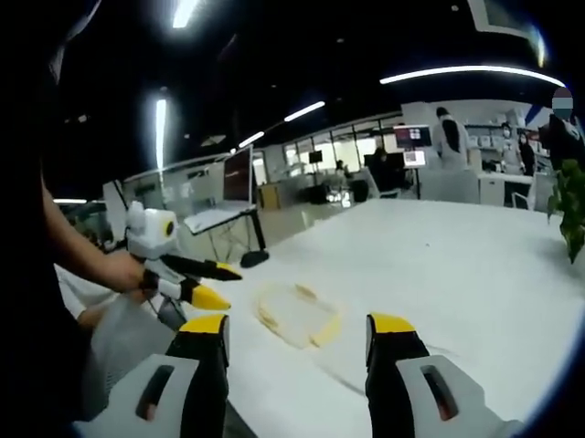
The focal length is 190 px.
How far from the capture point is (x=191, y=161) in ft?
15.900

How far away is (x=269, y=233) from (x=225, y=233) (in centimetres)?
254.6

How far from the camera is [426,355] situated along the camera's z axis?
0.053 meters

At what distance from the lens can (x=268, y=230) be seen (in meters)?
3.698

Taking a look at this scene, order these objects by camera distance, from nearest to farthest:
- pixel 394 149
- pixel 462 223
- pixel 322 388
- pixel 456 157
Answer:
1. pixel 322 388
2. pixel 462 223
3. pixel 456 157
4. pixel 394 149

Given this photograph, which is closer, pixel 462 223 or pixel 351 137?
pixel 462 223

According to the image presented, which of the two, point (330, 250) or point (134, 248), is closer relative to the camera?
point (134, 248)

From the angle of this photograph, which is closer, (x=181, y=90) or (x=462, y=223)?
(x=462, y=223)

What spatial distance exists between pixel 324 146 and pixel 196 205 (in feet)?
13.408

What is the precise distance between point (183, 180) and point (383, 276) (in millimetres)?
5784

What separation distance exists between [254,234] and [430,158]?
3.296 meters

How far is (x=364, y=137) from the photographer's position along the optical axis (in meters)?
4.918

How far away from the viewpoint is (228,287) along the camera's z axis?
0.482 m

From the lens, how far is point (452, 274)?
0.330 metres

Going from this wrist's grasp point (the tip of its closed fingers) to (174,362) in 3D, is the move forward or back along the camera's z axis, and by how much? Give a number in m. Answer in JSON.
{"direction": "back", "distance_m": 0.077}

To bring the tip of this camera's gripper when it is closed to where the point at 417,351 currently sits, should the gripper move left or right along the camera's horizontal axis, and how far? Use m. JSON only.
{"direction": "right", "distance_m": 0.041}

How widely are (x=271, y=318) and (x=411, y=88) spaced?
5.757 m

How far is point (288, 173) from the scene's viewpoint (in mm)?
5493

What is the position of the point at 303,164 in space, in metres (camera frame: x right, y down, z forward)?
(0.218, -1.735, 5.334)

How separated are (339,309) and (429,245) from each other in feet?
1.170

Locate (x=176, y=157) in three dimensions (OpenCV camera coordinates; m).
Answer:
(-3.556, -2.033, 4.723)

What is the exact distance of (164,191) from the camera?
4.613 m

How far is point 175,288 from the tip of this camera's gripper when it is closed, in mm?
182

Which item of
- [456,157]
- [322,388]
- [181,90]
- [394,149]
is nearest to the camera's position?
[322,388]

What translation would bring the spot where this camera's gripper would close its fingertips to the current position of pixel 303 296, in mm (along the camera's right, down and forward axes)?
(3, 100, 278)

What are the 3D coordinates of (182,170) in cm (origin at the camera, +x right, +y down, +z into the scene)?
(-332.3, -161.8, 479.0)

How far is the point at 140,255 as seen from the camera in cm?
20.3
